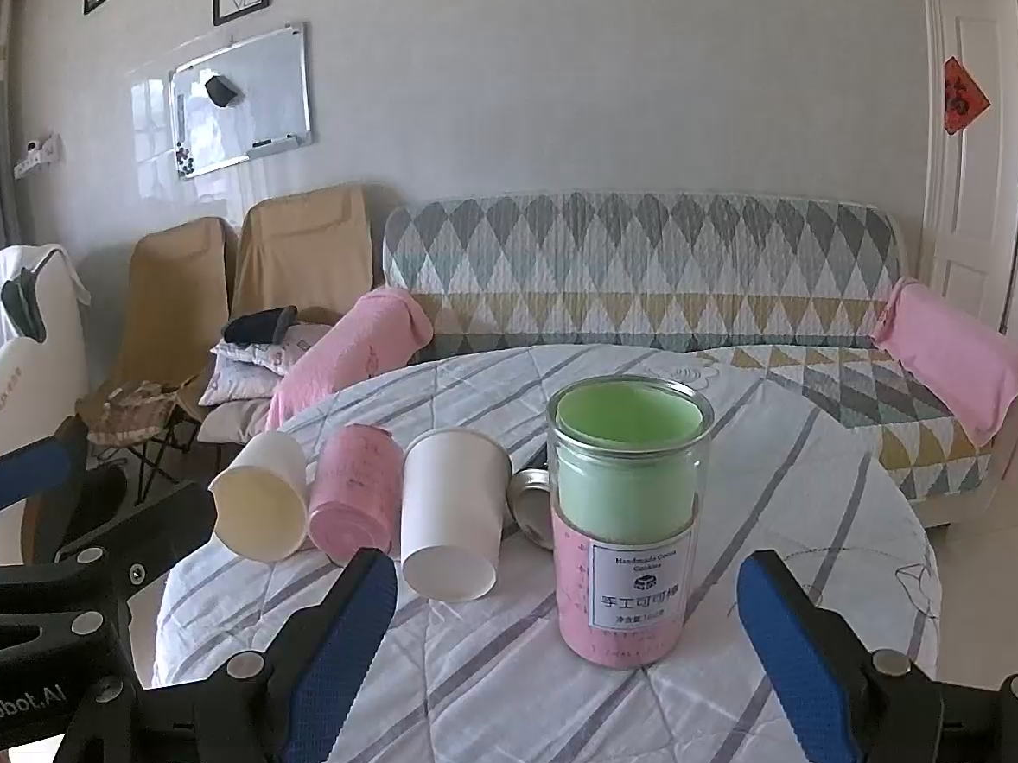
**Question:** Dragging both straight at the camera, does the pink cup seen at 355,499 reach it before the can seen at 605,460?
**Answer:** No

**Question:** Suppose the can seen at 605,460 and the pink cup seen at 355,499 were shifted, keeping their distances from the camera, so it looked straight through both. Which would be in front, the can seen at 605,460 or the pink cup seen at 355,499?
**Answer:** The can

**Question:** A vertical line sweeps across the photo from right to left. Which does it reach last, the can seen at 605,460 or the pink cup seen at 355,499?
**Answer:** The pink cup

